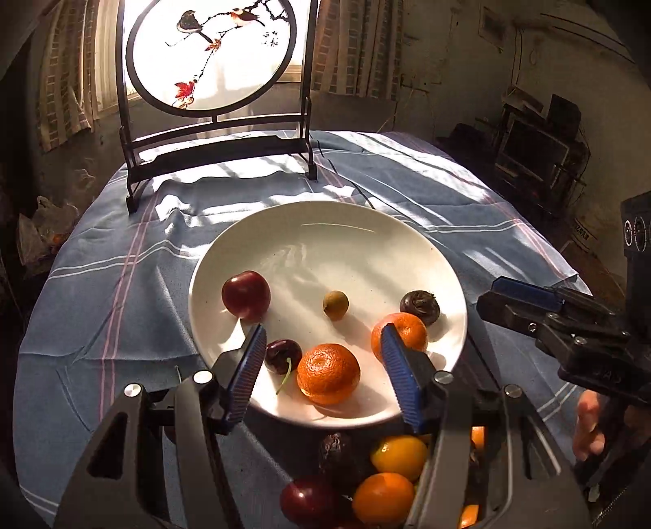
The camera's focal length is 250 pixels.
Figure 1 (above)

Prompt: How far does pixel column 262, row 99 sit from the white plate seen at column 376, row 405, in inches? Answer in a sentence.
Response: They're about 45.9 inches apart.

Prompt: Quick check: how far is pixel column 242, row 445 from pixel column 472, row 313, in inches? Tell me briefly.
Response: About 9.9 inches apart.

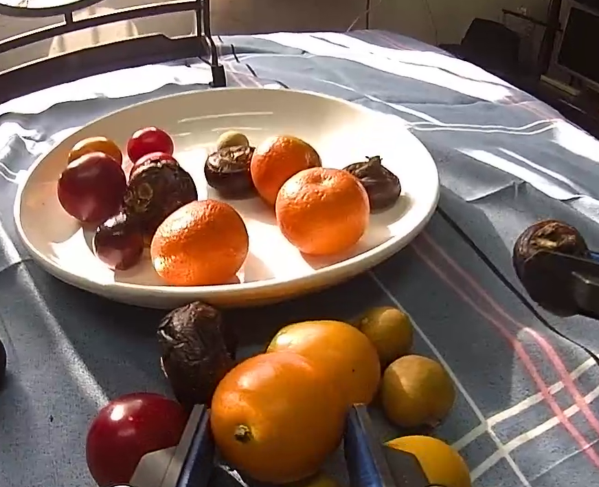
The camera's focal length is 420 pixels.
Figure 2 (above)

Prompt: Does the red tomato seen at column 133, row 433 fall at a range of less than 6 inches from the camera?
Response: Yes

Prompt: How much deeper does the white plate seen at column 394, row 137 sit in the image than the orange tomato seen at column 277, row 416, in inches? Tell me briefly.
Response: By about 7.6 inches.

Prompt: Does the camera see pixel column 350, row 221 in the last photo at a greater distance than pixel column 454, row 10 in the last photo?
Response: No

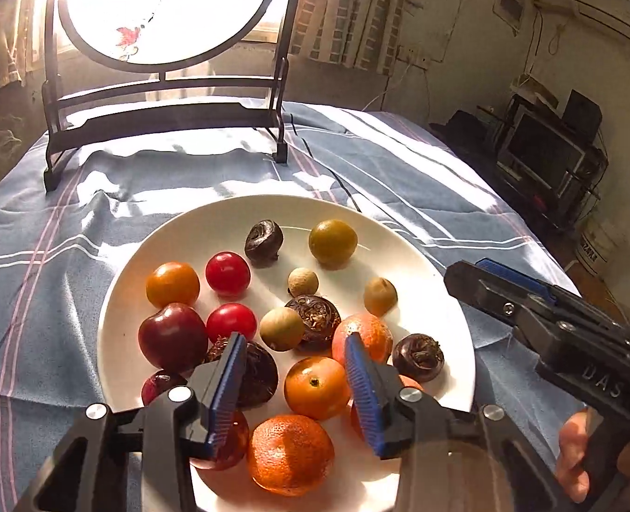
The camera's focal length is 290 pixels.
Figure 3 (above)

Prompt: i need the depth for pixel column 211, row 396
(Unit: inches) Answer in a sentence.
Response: I'd say 2.9 inches.

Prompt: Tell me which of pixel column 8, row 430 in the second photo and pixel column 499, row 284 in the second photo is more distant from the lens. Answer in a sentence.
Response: Pixel column 499, row 284 in the second photo is the more distant one.

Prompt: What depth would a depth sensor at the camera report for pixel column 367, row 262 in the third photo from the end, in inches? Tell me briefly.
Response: Approximately 10.9 inches.

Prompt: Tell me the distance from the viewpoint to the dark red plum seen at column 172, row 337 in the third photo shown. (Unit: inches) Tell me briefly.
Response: Close to 5.3 inches.

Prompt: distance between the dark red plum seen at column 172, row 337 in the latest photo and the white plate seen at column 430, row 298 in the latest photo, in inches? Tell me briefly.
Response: Around 7.6 inches.

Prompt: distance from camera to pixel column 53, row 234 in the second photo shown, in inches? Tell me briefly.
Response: About 8.2 inches.

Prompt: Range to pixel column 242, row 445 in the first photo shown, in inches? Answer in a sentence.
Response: Pixel column 242, row 445 in the first photo shown sits about 5.5 inches away.

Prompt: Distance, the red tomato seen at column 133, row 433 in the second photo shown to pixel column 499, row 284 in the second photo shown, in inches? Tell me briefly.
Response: Estimated: 7.8 inches.

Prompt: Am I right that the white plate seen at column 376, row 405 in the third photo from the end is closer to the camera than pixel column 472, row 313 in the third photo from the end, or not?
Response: Yes

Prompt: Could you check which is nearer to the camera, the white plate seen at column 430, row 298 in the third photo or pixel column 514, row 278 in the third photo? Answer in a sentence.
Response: Pixel column 514, row 278 in the third photo sits closer.

